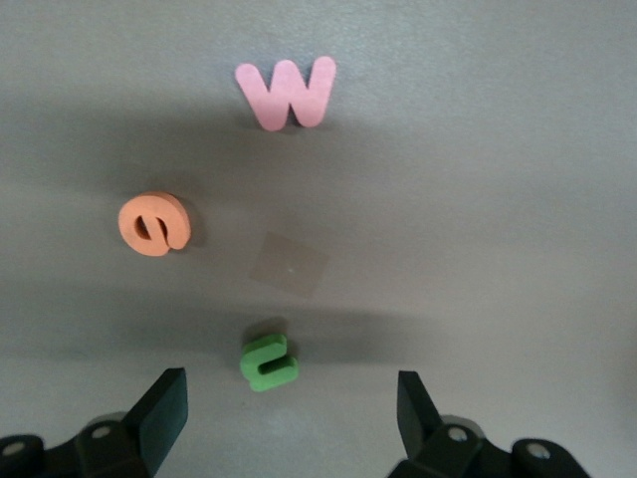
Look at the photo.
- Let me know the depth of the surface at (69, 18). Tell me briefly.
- Close to 0.133m.
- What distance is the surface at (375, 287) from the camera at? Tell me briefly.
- Roughly 0.179m from the viewpoint.
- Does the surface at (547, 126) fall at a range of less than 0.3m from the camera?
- Yes.
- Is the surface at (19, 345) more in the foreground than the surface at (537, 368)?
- Yes.
